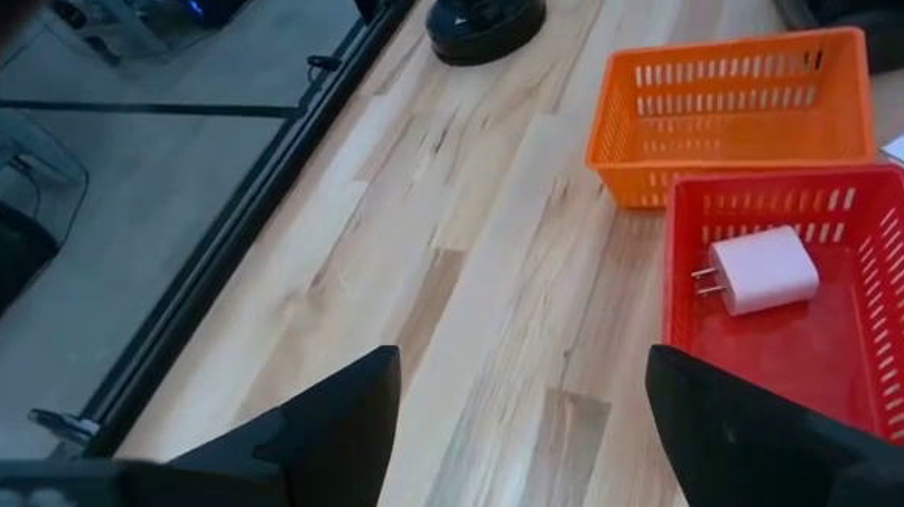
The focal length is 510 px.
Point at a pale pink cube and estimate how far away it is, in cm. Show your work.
Pixel: (761, 268)
Edge pixels: (755, 232), (772, 306)
Size in pixels = √((772 − 755)² + (306 − 232)²) = 76 px
Physical size ≈ 4.4 cm
Distance from the camera = focal length × physical size ÷ size in pixels = 510 × 4.4 ÷ 76 = 29.5 cm
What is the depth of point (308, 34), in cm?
273.3
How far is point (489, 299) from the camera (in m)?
0.36
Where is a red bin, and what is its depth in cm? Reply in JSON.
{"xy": [789, 330], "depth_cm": 28.8}
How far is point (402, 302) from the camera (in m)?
0.39
